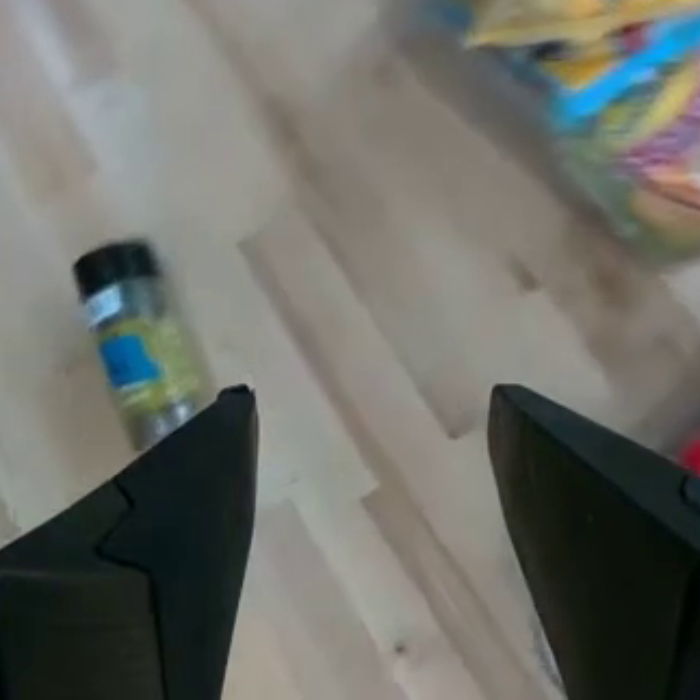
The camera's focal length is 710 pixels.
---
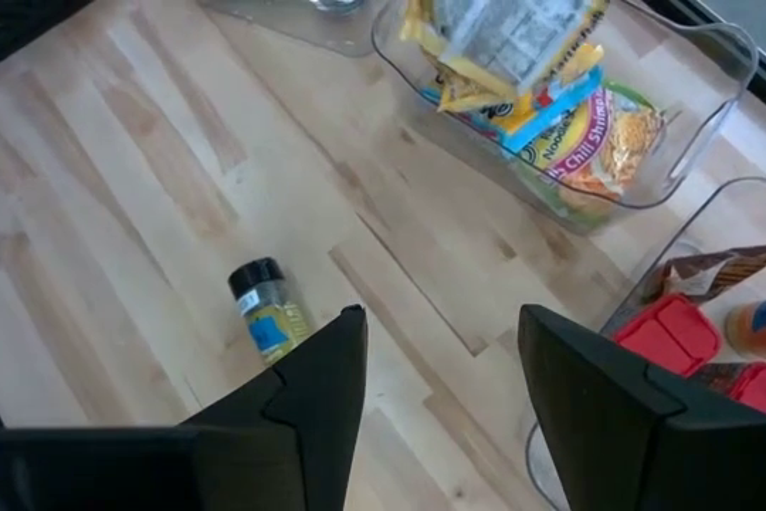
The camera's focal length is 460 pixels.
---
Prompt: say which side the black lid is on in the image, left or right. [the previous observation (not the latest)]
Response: left

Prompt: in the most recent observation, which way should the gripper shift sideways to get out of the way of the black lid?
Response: right

